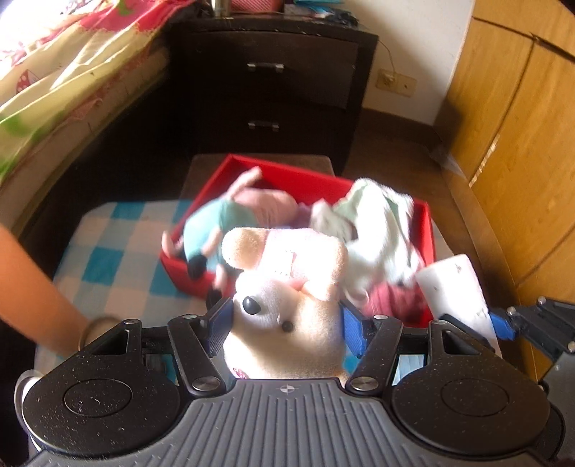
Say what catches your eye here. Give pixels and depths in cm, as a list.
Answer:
- red box (288,176): 35.8 cm

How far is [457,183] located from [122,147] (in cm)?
107.0

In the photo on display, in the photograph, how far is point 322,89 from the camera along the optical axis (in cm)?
62.7

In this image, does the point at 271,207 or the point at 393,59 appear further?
the point at 393,59

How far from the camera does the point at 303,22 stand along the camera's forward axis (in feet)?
1.624

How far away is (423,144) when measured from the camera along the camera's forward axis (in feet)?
3.615

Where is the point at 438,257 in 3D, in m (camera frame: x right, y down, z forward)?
(0.228, 0.021, 0.359)

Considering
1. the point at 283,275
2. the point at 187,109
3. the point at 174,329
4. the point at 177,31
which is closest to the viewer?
the point at 174,329

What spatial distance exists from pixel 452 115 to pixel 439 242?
0.831 m

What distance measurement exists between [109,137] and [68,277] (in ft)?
1.020

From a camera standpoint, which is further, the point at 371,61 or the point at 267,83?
the point at 267,83

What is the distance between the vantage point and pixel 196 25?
1.631ft

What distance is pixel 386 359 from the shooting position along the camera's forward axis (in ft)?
0.229

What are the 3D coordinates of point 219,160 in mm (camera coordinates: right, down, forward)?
(-128, -159, 486)

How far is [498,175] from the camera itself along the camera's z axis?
0.615m

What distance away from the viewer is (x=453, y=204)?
2.859 feet

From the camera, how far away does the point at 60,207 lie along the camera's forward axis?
1.069 ft

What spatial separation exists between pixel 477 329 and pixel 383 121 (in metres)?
1.130
